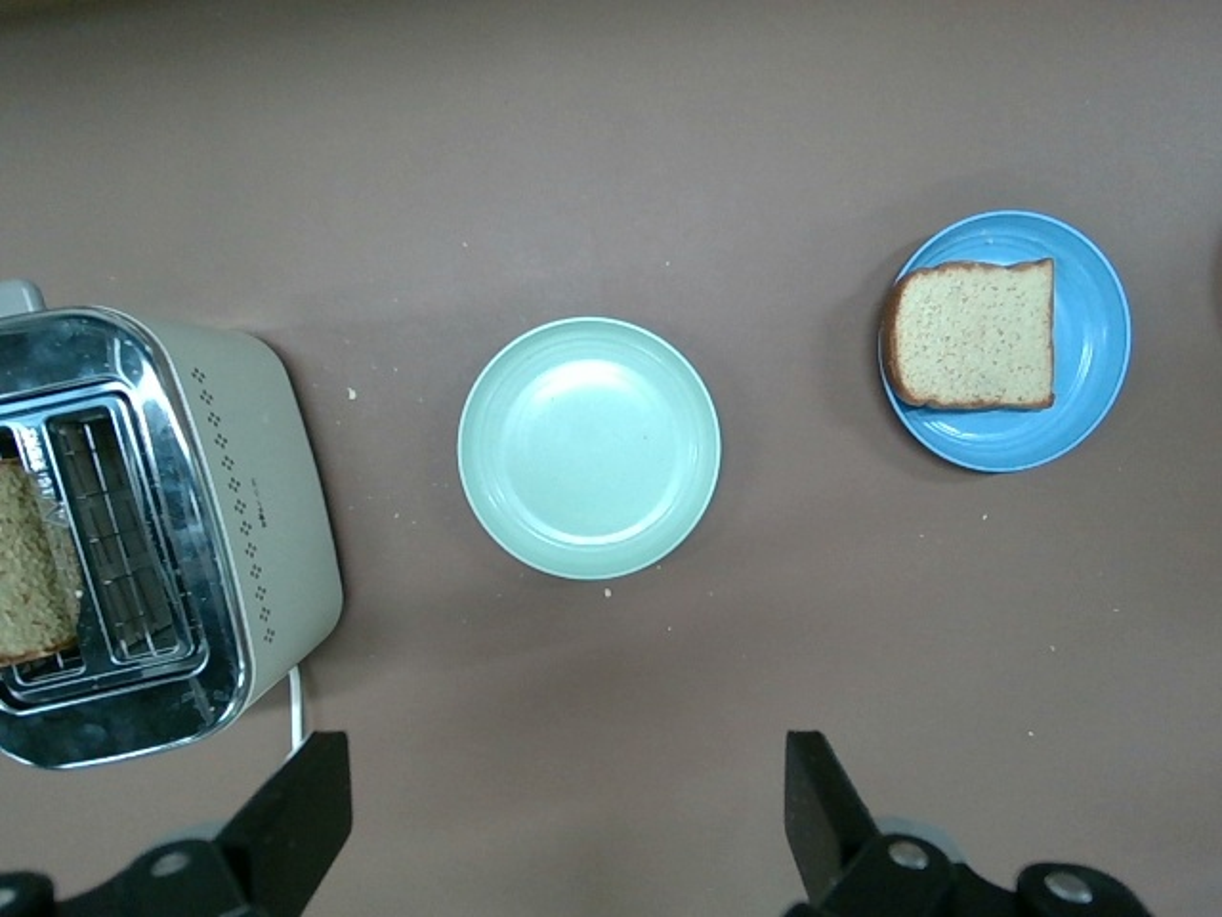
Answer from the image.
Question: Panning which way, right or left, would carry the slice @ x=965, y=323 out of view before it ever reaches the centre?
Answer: left

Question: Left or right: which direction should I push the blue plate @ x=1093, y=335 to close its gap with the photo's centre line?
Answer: left

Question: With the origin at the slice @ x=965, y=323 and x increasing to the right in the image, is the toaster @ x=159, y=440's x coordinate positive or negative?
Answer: negative

